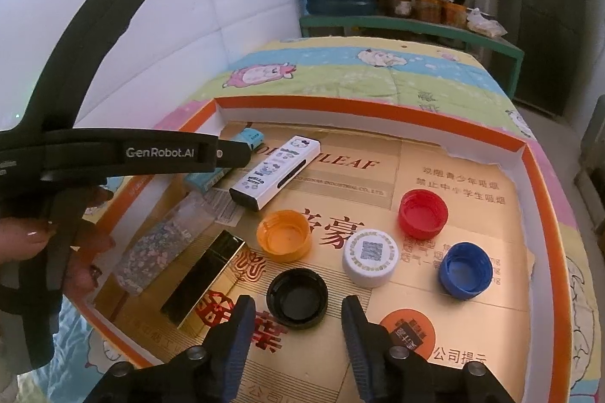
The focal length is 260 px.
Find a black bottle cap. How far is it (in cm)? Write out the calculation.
Pixel: (296, 295)
Edge pixels: (266, 298), (327, 298)
Apparent span = 327 - 266 = 61 px
True span: about 3.0 cm
Distance = focal length * true span / apparent span = 260 * 3.0 / 61 = 12.8 cm
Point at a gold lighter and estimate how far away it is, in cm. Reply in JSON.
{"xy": [216, 272], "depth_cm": 13.0}
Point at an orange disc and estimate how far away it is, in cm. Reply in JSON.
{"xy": [410, 329], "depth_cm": 10.5}
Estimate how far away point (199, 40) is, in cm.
33.5
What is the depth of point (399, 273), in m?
0.134
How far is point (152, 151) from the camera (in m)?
0.092
